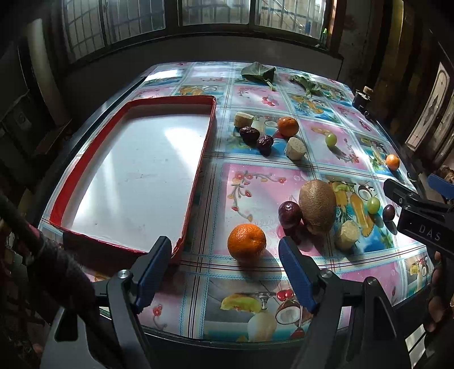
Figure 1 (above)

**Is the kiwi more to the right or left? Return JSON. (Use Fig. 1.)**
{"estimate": "right"}

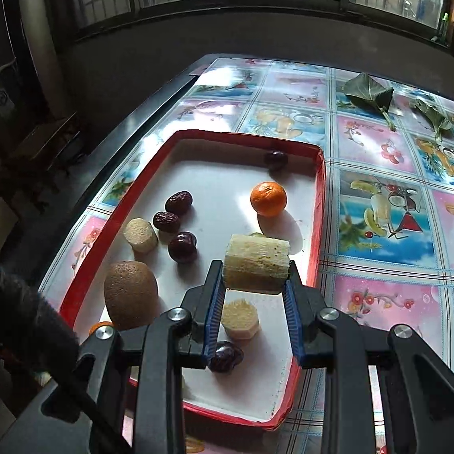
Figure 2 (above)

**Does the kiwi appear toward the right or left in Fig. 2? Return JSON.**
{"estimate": "left"}

